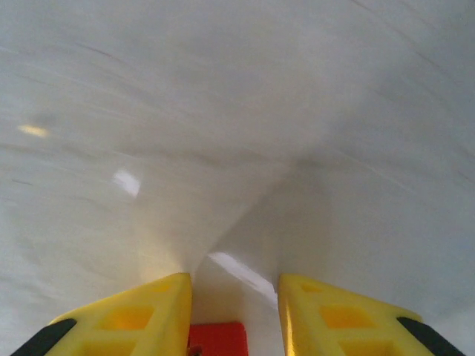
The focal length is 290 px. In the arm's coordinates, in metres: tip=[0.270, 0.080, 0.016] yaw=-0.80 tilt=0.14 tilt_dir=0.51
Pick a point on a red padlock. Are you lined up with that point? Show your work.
Red padlock: at (215, 340)
Where the gripper would land: (235, 284)
Offset right in the image ≈ -0.008 m
Offset up in the image ≈ -0.016 m
Image right, in the arm's axes = (cos(yaw), sin(yaw)) = (cos(-0.80), sin(-0.80)) = (0.697, -0.717)
Image up, in the arm's axes = (-sin(yaw), cos(yaw)) = (0.717, 0.697)
Move = offset right × image right + offset up × image up = -0.008 × (0.697, -0.717) + (-0.016) × (0.717, 0.697) = (-0.017, -0.005) m
Goal = tip + move = (0.270, 0.080) + (-0.017, -0.005) = (0.253, 0.075) m
Length of the move = √((-0.017)² + (-0.005)²) = 0.018 m
Lined up (within 0.02 m)? 0.018 < 0.02, so yes
